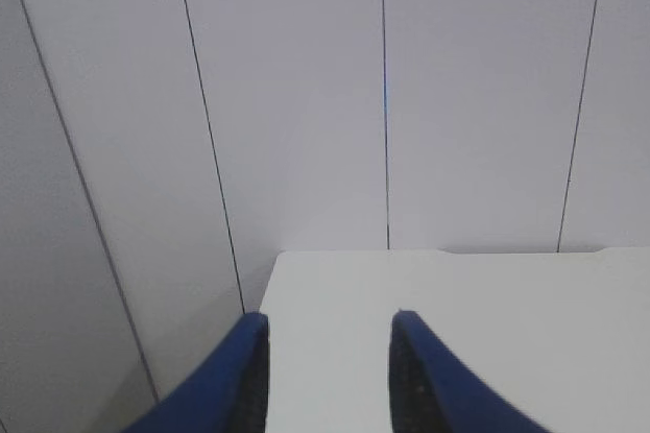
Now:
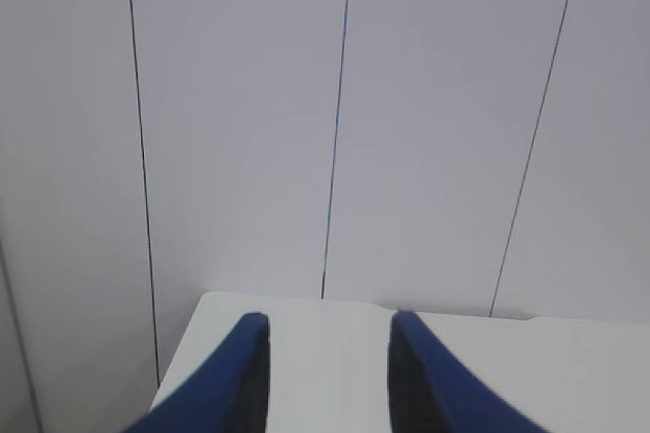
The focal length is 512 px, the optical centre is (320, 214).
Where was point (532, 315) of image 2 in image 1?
[601, 246]
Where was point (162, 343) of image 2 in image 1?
[247, 300]
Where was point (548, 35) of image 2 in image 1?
out of view
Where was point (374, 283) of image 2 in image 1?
[436, 230]
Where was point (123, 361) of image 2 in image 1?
[216, 321]
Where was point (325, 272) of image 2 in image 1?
[388, 224]
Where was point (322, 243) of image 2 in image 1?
[383, 197]
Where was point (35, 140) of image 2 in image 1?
[118, 131]
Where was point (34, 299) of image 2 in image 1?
[134, 273]
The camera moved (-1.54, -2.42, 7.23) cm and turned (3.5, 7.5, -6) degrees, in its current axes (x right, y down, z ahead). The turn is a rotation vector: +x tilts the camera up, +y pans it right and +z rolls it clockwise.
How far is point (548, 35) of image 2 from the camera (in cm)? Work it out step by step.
Same point in image 1: out of view, so can't triangulate
Depth ~ 97.1 cm
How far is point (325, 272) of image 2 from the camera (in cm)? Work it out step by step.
Same point in image 1: (388, 224)
Lens distortion: small
Without the rotation = (388, 224) rotated by (-3.5, -7.5, 6) degrees = (318, 259)
Shift in y = 259 - 272 = -13 px
Pixels from centre = 259 - 214 = 45 px
Depth = (focal length * move down - pixels from centre * move ahead) / shift = (512 * (-2.42) - 45 * 7.23) / (-13) = (-1239.04 - 325.35) / (-13) = -1564.39 / (-13) = 120.3 cm
